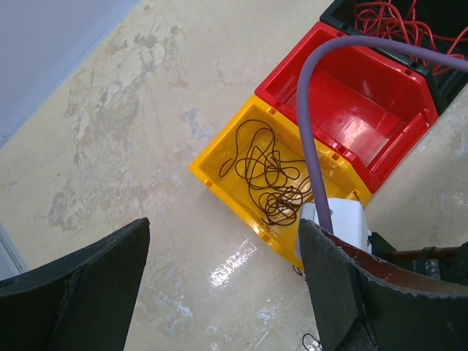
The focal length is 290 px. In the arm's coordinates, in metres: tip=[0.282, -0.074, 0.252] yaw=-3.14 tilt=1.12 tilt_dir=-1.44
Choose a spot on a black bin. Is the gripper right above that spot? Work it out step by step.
Black bin: at (446, 17)
Where the gripper would land: (268, 239)
Error right in the picture ≈ 0.222 m
Error up in the picture ≈ 0.266 m
Picture right, in the arm's axes = (cos(yaw), sin(yaw)) = (cos(-3.14), sin(-3.14)) = (-1.000, -0.002)
Picture up, in the arm's axes = (-sin(yaw), cos(yaw)) = (0.002, -1.000)
Move = error right × picture right + error up × picture up = 0.222 × (-1.000, -0.002) + 0.266 × (0.002, -1.000) = (-0.221, -0.266) m
Goal = tip + move = (0.282, -0.074) + (-0.221, -0.266) = (0.061, -0.340) m
Length of the move = √((-0.221)² + (-0.266)²) = 0.346 m
Lined up (within 0.02 m)? 0.346 ≥ 0.02, so no
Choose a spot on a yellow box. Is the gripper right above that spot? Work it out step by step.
Yellow box: at (344, 183)
Where the gripper would land: (268, 239)
Error right in the picture ≈ 0.084 m
Error up in the picture ≈ 0.064 m
Picture right, in the arm's axes = (cos(yaw), sin(yaw)) = (cos(-3.14), sin(-3.14)) = (-1.000, -0.002)
Picture up, in the arm's axes = (-sin(yaw), cos(yaw)) = (0.002, -1.000)
Move = error right × picture right + error up × picture up = 0.084 × (-1.000, -0.002) + 0.064 × (0.002, -1.000) = (-0.084, -0.064) m
Goal = tip + move = (0.282, -0.074) + (-0.084, -0.064) = (0.198, -0.138) m
Length of the move = √((-0.084)² + (-0.064)²) = 0.106 m
Lined up (within 0.02 m)? 0.106 ≥ 0.02, so no
